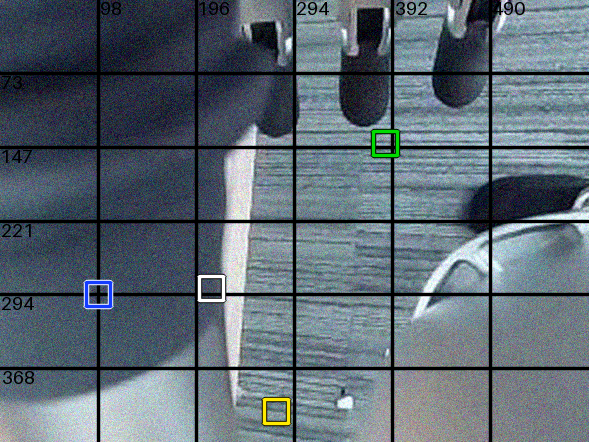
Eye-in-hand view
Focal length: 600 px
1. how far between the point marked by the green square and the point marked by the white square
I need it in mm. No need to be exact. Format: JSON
{"value_mm": 558}
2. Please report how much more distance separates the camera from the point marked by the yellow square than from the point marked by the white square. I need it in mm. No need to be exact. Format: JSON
{"value_mm": 547}
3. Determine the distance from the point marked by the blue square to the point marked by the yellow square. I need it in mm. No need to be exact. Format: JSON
{"value_mm": 587}
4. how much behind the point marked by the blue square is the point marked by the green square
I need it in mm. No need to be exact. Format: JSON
{"value_mm": 551}
